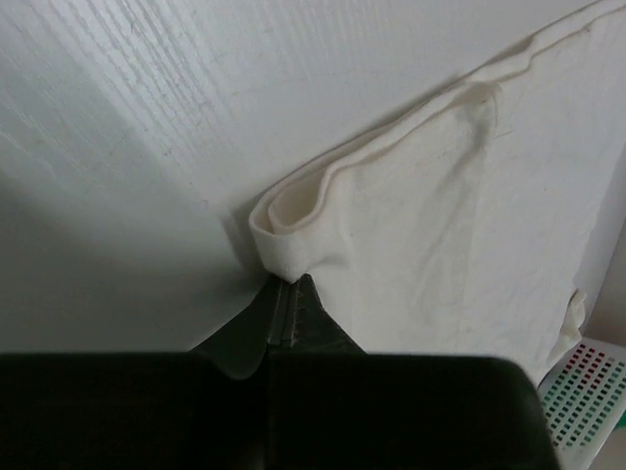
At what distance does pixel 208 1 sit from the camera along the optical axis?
9.6 centimetres

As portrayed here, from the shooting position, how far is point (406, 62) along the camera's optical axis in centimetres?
15.0

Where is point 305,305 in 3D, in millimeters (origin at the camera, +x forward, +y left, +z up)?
(107, 2, -18)

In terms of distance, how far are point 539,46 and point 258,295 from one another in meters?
0.189

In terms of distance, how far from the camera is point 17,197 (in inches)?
3.44

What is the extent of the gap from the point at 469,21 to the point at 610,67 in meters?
0.183

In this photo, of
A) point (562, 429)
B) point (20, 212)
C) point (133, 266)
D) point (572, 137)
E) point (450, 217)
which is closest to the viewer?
point (20, 212)

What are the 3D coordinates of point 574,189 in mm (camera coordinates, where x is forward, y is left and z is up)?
(346, -213, 37)

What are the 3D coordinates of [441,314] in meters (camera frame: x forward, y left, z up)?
(0.264, -0.079, -0.049)

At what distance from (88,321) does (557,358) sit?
631 mm

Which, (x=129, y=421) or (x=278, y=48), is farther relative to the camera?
(x=278, y=48)

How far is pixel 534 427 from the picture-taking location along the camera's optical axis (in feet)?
0.099

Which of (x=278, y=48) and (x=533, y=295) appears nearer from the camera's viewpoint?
(x=278, y=48)

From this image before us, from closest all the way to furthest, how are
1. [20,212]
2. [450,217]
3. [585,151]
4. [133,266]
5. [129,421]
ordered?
[129,421] → [20,212] → [133,266] → [450,217] → [585,151]

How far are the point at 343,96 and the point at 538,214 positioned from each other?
0.237 meters

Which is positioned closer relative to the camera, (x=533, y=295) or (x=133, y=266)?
(x=133, y=266)

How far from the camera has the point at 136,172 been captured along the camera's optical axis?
0.102 m

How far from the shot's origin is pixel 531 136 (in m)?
0.245

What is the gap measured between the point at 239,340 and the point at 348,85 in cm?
8.9

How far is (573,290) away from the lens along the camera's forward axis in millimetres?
527

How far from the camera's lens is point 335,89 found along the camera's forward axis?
133 millimetres

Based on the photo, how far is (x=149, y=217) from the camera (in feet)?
0.359

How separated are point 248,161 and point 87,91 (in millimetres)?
46
